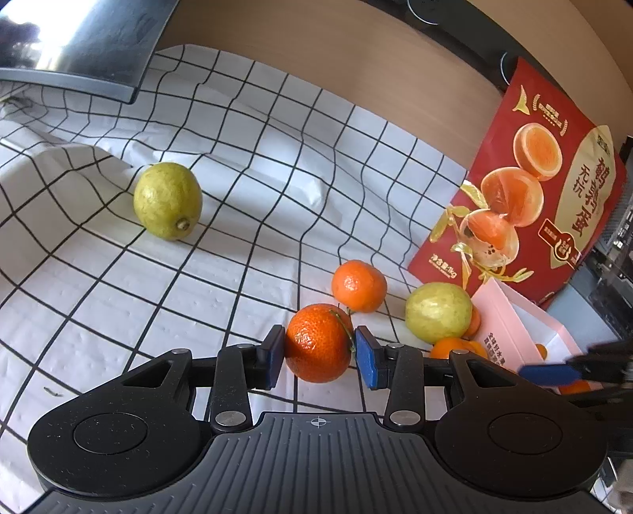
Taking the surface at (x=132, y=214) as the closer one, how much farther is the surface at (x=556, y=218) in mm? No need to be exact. 65 millimetres
